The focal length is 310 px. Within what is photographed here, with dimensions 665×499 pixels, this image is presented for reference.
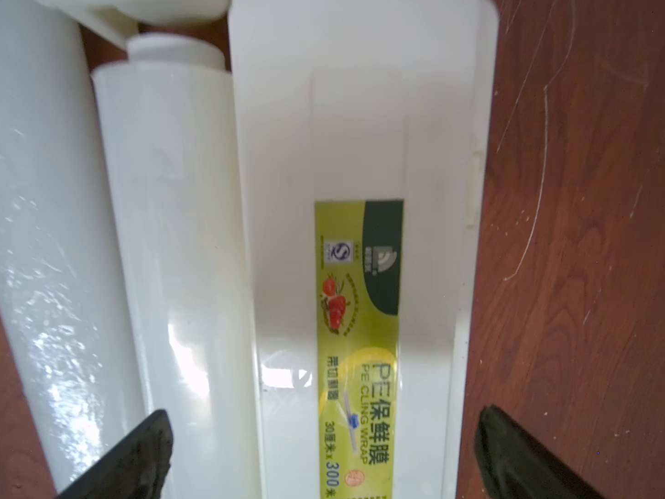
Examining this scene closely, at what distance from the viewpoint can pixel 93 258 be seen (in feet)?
0.481

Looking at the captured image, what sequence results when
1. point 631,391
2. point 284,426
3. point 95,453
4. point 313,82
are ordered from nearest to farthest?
point 313,82 < point 284,426 < point 95,453 < point 631,391

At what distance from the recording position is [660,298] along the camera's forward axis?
0.754 ft

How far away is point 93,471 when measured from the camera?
0.069m

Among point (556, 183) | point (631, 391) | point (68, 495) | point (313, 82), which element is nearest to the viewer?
point (68, 495)

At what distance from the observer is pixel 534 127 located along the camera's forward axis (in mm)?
194

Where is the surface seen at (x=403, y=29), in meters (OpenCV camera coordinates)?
(0.021, -0.060, 0.091)

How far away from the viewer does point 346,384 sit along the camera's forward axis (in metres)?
0.110

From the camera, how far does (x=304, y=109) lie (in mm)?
93

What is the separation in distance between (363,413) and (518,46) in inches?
8.21

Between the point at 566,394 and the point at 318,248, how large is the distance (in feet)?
0.844

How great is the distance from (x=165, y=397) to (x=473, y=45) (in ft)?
0.571

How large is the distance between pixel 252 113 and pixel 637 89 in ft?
0.820

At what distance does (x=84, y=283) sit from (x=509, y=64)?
256mm

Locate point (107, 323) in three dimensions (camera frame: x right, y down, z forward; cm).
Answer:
(-11.1, 3.4, 15.3)

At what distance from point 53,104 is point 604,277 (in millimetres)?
339

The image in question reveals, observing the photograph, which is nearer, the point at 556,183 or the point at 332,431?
the point at 332,431

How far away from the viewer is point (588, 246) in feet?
0.703

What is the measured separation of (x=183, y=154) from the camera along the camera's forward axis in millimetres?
120

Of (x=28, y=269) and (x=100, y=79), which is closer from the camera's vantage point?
(x=100, y=79)

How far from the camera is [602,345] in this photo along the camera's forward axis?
23.2cm

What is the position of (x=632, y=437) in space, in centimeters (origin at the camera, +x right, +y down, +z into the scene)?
(25.4, 14.9, 25.5)

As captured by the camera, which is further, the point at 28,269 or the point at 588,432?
the point at 588,432
